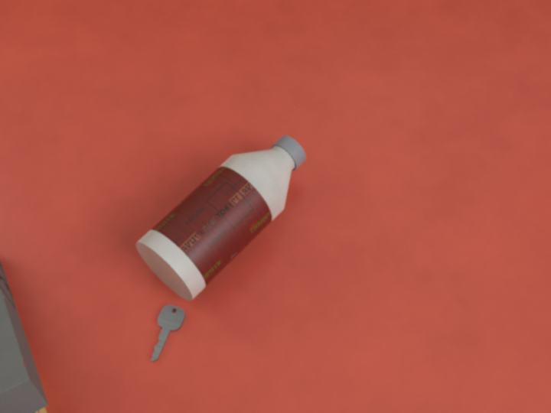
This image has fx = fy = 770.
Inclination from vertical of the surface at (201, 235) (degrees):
65
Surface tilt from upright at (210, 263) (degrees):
23
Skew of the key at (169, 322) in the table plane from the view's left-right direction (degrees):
71
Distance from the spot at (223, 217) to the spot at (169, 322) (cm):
10.1
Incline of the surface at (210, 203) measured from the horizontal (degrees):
1
